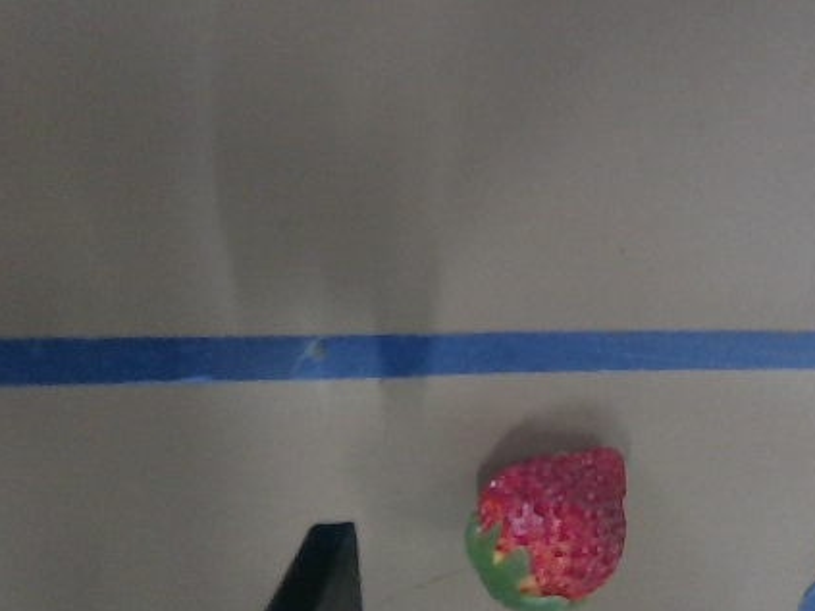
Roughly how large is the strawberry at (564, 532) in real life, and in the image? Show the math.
Physical span ≈ 3.2 cm
Endpoints: (469, 547), (625, 523)
Apparent span = √((625 − 469)² + (547 − 523)²) = 158 px
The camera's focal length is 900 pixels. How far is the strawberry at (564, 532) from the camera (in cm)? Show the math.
Distance = focal length × physical span ÷ apparent span = 900 × 3.2 ÷ 158 = 18.2 cm
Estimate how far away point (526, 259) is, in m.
0.173
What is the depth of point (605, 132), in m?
0.165
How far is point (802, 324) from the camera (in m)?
0.199
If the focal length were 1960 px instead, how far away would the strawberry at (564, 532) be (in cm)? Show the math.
Distance = focal length × physical span ÷ apparent span = 1960 × 3.2 ÷ 158 = 39.7 cm
